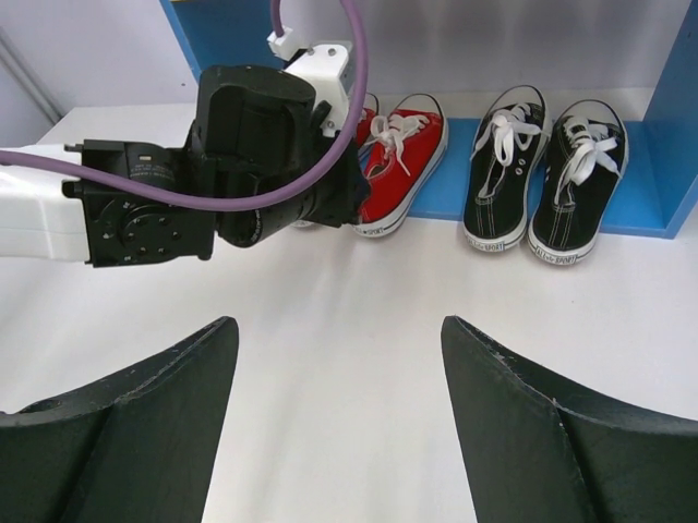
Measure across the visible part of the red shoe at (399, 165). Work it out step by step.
True size ≈ 8.4 cm
Edge pixels: (369, 161), (433, 171)
Size in pixels = √((433 - 369)² + (171 - 161)²) = 65 px
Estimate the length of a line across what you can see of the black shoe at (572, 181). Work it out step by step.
True size ≈ 6.9 cm
Edge pixels: (546, 174), (612, 192)
Size in pixels = √((612 - 546)² + (192 - 174)²) = 68 px
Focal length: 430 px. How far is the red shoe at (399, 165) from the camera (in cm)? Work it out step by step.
Distance = focal length × true size / size in pixels = 430 × 8.4 / 65 = 55.6 cm
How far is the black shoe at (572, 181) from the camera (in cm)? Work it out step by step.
Distance = focal length × true size / size in pixels = 430 × 6.9 / 68 = 43.6 cm
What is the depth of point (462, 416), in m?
0.122
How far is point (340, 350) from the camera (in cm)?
43.3
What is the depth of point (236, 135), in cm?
25.7
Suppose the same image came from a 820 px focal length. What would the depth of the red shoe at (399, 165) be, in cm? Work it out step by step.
Distance = focal length × true size / size in pixels = 820 × 8.4 / 65 = 106.0 cm
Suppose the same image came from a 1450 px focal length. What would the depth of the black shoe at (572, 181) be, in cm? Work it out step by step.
Distance = focal length × true size / size in pixels = 1450 × 6.9 / 68 = 147.1 cm
